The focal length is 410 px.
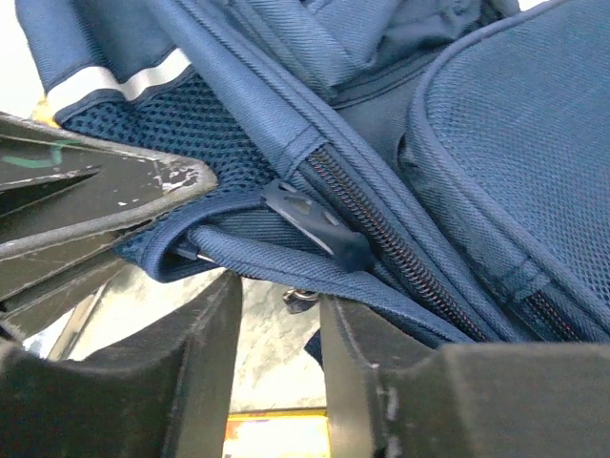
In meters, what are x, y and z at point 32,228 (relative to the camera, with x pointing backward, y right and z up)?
(-0.117, -0.079, 0.000)

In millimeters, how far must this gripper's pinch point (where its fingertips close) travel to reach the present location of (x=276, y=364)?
157

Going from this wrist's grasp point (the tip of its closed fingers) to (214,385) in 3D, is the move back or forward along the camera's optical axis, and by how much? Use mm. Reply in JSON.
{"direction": "back", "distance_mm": 47}

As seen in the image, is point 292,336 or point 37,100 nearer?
point 292,336

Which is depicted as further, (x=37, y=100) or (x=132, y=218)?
(x=37, y=100)

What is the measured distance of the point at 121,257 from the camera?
0.441 feet

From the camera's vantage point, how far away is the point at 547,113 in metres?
0.153

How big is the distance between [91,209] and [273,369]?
197 mm

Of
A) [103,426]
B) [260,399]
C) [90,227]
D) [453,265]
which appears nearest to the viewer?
[103,426]

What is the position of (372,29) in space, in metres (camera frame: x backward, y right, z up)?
(-0.154, 0.025, 0.075)

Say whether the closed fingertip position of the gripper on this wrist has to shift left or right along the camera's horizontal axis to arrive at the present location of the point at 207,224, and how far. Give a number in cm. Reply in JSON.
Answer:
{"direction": "left", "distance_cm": 2.3}

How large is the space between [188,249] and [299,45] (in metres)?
0.081

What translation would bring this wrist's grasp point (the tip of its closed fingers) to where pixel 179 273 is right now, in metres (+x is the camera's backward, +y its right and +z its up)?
(0.012, -0.033, 0.003)

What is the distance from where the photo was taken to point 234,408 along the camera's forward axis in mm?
283

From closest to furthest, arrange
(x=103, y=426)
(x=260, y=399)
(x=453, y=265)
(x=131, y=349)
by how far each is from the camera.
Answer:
(x=103, y=426), (x=131, y=349), (x=453, y=265), (x=260, y=399)

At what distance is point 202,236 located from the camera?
0.424 ft

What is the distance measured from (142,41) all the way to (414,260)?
0.425 feet

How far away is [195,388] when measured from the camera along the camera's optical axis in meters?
0.084

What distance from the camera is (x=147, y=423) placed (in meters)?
0.058

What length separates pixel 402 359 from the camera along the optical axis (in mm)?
72

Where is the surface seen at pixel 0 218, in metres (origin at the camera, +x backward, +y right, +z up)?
(-0.116, -0.088, 0.003)

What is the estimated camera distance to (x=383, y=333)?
0.088 m

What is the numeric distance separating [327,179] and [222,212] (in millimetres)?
35

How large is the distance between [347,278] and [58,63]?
0.414 feet

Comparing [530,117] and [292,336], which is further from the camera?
[292,336]

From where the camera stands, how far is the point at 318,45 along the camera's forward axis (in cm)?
14.5
